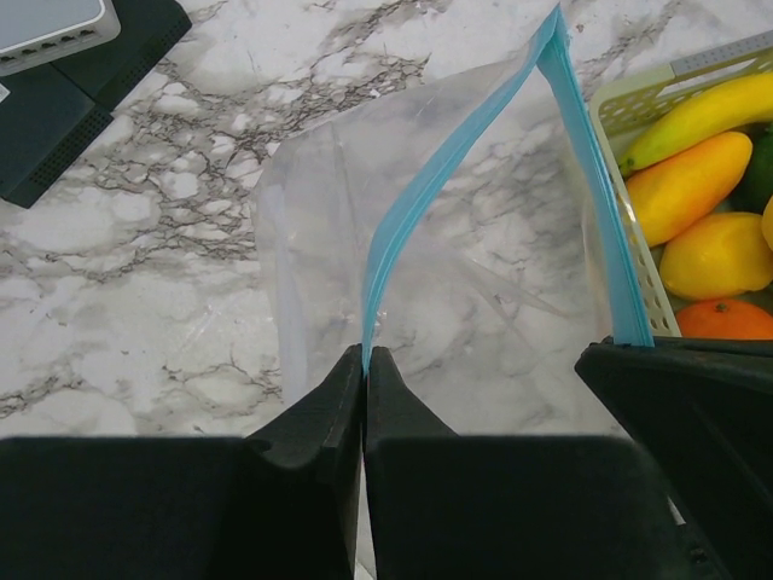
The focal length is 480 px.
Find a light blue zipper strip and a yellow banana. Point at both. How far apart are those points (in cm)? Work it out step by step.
Light blue zipper strip: pixel (626, 319), depth ≈ 14.5 cm
Yellow banana: pixel (739, 102), depth ≈ 32.5 cm
Difference across the image ≈ 22.2 cm
Depth difference = 32.5 - 14.5 = 18.0 cm
Straight-line distance = √(difference across the image² + depth difference²) = √(22.2² + 18.0²) = 28.6 cm
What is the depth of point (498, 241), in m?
0.38
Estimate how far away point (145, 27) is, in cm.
36.3
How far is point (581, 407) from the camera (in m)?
0.38
